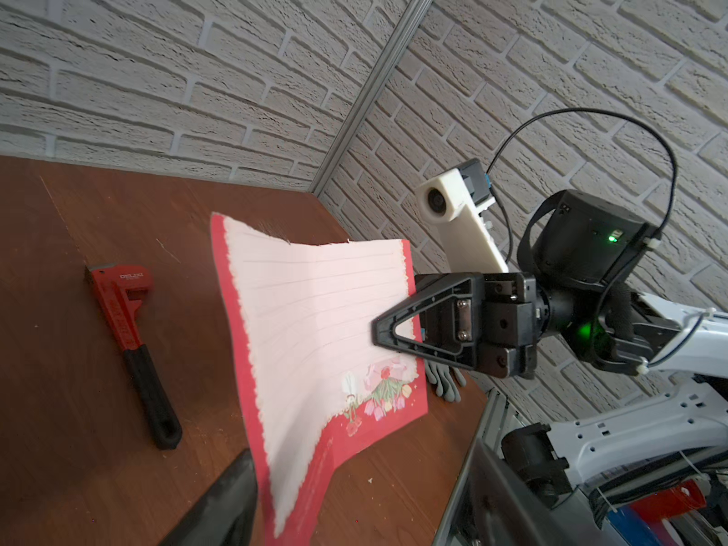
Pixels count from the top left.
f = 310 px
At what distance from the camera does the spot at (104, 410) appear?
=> 0.290 metres
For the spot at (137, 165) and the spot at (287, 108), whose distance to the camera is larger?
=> The spot at (287, 108)
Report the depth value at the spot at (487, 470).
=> 0.080 metres
